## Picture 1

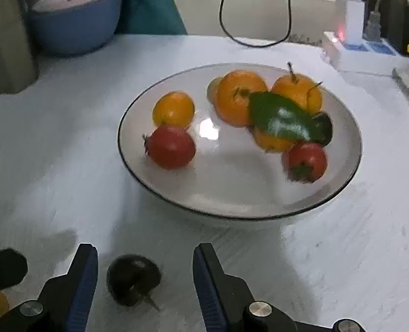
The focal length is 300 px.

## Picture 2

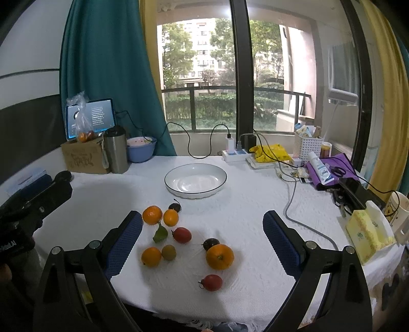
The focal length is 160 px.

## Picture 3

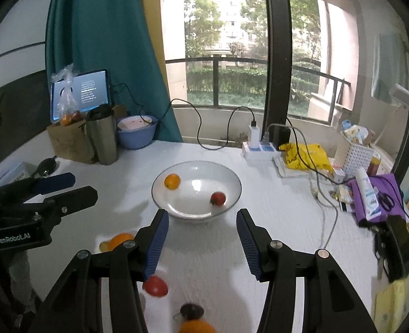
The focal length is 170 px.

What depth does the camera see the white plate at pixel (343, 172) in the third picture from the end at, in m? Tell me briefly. Close to 0.176 meters.
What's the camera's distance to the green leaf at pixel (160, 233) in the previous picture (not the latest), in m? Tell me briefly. Roughly 0.268 meters from the viewpoint.
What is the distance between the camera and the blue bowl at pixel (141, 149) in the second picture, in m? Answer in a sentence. It's about 0.559 meters away.
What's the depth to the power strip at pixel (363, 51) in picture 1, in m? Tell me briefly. Maybe 0.299 meters.
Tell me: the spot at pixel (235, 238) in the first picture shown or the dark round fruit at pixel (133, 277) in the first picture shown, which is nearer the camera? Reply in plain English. Should be the dark round fruit at pixel (133, 277) in the first picture shown.
